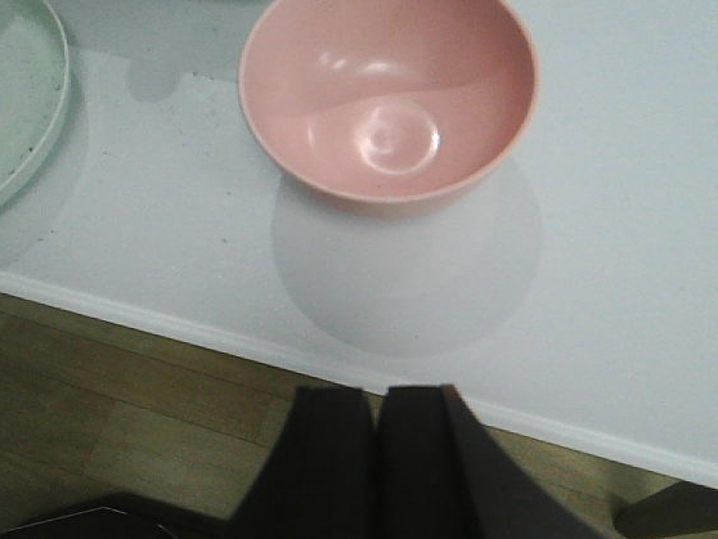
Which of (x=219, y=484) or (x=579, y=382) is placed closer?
(x=579, y=382)

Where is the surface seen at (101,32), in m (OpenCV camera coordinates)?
(-0.150, -0.137, 0.371)

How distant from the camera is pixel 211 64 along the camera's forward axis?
0.362 m

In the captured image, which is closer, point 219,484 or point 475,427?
point 475,427

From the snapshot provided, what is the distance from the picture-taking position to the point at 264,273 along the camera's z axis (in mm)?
312

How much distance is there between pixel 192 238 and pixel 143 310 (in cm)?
4.3

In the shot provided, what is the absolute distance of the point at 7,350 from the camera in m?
1.126

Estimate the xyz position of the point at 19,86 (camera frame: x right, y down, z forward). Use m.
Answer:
(-0.186, -0.100, 0.351)

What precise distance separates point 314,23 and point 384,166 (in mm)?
80

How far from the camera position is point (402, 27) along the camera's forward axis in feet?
1.089

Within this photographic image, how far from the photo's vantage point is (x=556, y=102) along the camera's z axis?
34.3cm

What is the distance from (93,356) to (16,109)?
85.2 centimetres

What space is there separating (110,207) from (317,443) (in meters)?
0.263

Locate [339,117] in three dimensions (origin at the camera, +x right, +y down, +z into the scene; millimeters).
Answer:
(-11, -83, 347)

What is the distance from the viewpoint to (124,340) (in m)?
1.123

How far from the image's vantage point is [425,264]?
0.311 m

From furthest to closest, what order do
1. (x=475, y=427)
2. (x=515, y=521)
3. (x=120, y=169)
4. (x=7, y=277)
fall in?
(x=120, y=169), (x=7, y=277), (x=475, y=427), (x=515, y=521)

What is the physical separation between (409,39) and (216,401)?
856 mm

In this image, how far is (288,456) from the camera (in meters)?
0.100

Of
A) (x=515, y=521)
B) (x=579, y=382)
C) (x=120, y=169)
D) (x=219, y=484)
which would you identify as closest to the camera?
(x=515, y=521)

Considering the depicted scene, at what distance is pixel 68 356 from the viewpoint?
1116 millimetres

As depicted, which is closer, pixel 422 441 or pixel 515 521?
pixel 515 521

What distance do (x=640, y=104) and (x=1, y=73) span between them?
0.349 m
